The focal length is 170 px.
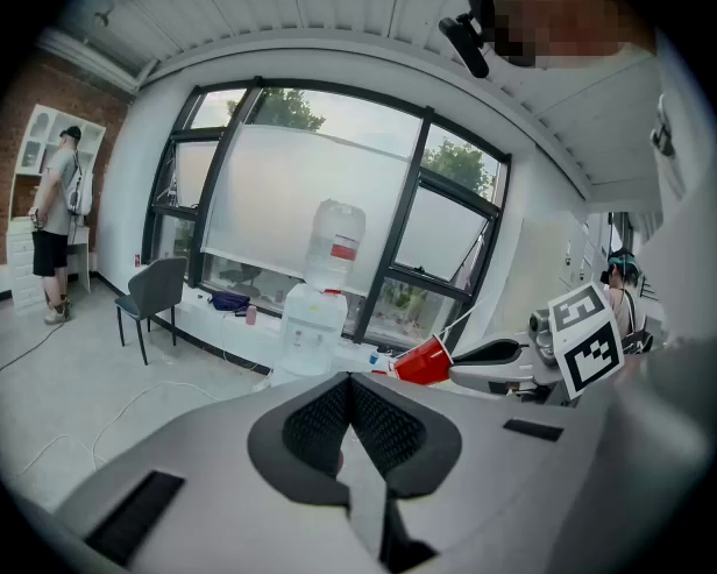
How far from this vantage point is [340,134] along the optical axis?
1.220 m

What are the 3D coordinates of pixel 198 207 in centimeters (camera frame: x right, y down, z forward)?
(-143.6, -71.4, 116.9)

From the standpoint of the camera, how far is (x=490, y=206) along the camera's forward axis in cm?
134.3

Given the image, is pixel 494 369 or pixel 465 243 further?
pixel 465 243

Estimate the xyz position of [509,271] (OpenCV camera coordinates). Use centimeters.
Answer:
(122.6, -12.2, 118.1)

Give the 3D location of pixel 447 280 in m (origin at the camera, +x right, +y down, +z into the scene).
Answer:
(0.920, -0.071, 1.711)

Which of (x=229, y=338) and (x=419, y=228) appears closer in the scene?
(x=229, y=338)

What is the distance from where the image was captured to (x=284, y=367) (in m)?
0.847

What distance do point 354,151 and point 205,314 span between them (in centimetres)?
179.1

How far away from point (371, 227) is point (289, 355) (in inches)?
43.71

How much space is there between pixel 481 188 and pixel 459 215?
15.60 inches

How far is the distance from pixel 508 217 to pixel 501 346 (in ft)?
5.762

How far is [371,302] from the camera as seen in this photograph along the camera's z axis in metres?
1.419

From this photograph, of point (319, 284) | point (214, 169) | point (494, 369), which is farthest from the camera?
point (214, 169)

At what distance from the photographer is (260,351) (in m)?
1.180

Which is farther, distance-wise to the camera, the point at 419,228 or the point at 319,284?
the point at 419,228

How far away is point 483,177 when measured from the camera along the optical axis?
137.0 cm

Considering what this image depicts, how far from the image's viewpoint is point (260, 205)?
1302mm

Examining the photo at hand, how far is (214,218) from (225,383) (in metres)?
1.421

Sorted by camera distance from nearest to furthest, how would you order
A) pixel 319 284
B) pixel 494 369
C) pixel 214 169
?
pixel 494 369, pixel 319 284, pixel 214 169

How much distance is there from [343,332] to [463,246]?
1.425 metres

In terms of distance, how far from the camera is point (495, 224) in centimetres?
137.0

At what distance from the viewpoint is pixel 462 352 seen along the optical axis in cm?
20.5
